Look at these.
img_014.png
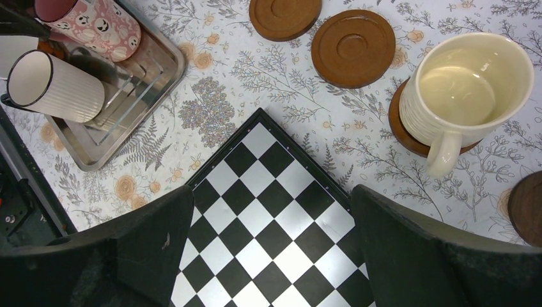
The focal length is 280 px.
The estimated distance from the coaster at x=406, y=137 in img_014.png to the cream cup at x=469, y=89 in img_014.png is 3.4 in.
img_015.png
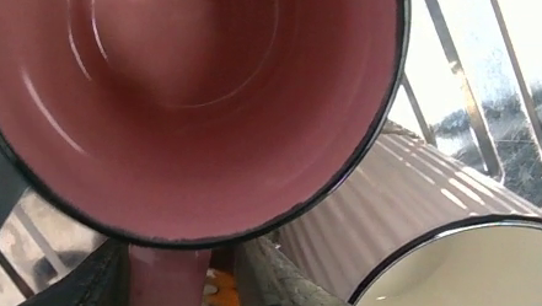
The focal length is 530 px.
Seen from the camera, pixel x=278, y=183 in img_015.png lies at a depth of 4.6 in.
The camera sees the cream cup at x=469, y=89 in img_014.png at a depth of 12.3 in.
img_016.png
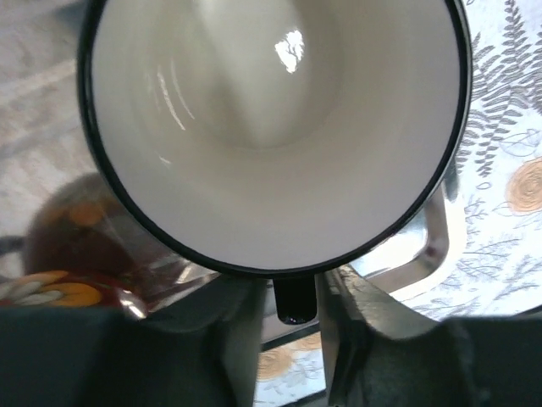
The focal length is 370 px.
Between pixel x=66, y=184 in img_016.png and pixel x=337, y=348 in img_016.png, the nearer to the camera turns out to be pixel x=337, y=348 in img_016.png.
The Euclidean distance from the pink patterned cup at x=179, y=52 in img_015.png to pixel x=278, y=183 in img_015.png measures 2.0 in.
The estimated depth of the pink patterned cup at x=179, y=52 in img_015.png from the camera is 5.7 in.
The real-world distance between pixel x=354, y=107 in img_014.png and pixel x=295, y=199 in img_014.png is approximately 5.6 in.
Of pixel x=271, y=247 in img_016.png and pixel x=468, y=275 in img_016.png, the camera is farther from pixel x=468, y=275 in img_016.png.
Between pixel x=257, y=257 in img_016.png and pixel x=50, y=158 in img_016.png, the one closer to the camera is pixel x=257, y=257 in img_016.png.
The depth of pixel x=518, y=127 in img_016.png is 7.7 in.
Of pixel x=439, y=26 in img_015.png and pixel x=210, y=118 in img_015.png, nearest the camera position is pixel x=210, y=118 in img_015.png.
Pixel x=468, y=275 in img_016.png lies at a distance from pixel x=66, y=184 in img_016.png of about 10.0 in.
